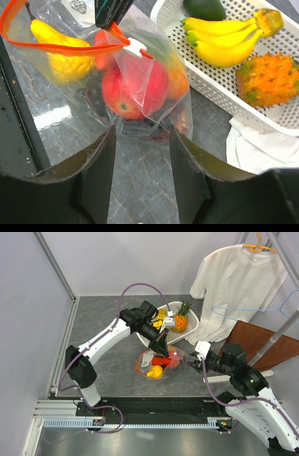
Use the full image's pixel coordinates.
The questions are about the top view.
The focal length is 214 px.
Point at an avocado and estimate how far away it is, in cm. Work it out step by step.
Pixel: (204, 5)
Opposite edges: (183, 5), (221, 5)
Apparent span = 221 - 183 = 38 px
True span ≈ 8.3 cm
Depth = focal length * true span / apparent span = 214 * 8.3 / 38 = 46.7 cm
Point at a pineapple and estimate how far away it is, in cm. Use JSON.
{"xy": [272, 79], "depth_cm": 35.9}
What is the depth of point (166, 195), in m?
0.36
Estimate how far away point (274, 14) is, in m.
0.40
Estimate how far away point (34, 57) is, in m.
0.38
